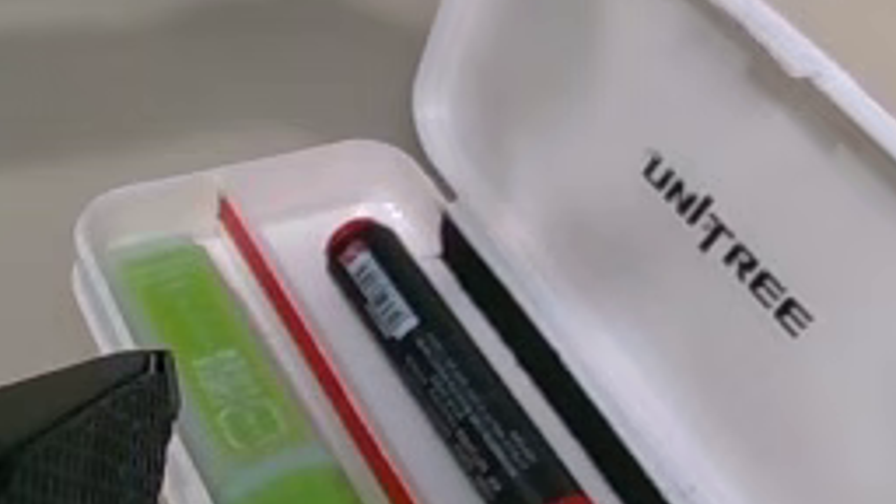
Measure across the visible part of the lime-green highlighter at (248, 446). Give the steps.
True size: about 2.4 cm
Endpoints: (200, 471), (306, 418)
Size in pixels = sqrt((306 - 200)^2 + (471 - 418)^2) = 119 px
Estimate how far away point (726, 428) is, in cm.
27.9
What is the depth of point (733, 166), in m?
0.267
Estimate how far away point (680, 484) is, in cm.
28.6
